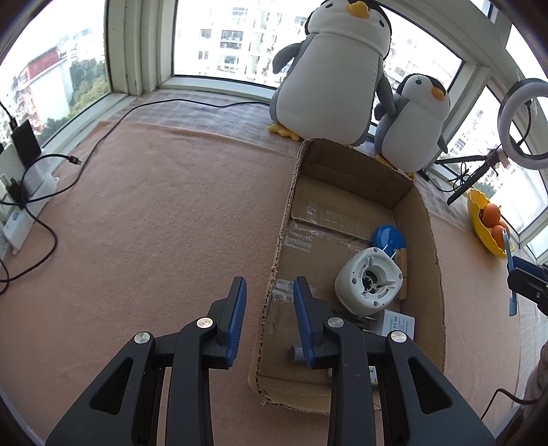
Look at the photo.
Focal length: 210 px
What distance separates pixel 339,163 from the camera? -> Looking through the camera, pixel 339,163 is about 25.2cm away.
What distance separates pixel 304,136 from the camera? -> Looking through the camera, pixel 304,136 is about 32.2cm away.
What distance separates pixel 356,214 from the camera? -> Looking through the camera, pixel 356,214 is about 25.6cm away.
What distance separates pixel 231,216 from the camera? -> Looking through the camera, pixel 231,216 is about 22.3cm away.
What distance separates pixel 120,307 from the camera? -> Looking through the camera, pixel 120,307 is about 14.6cm away.
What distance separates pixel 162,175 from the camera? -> Looking through the camera, pixel 162,175 is about 23.6cm away.
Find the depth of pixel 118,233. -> Pixel 118,233 has a depth from the camera of 18.3cm.
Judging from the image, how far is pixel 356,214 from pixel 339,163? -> The vector from pixel 356,214 to pixel 339,163 has a length of 6.9cm.
